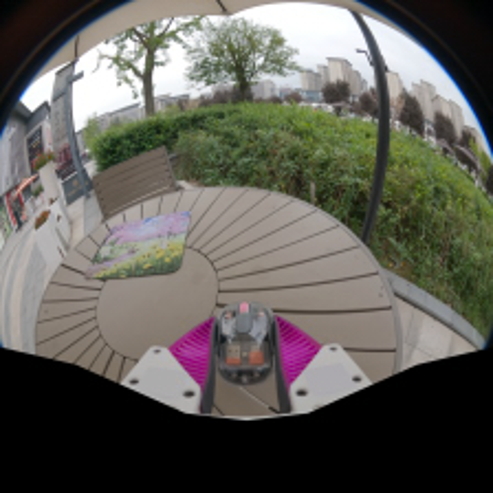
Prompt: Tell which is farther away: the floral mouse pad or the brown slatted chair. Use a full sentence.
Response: Of the floral mouse pad and the brown slatted chair, the more distant from the viewpoint is the brown slatted chair.

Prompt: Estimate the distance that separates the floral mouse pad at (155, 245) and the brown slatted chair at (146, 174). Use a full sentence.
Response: Measured point to point, the floral mouse pad at (155, 245) and the brown slatted chair at (146, 174) are 79.4 cm apart.

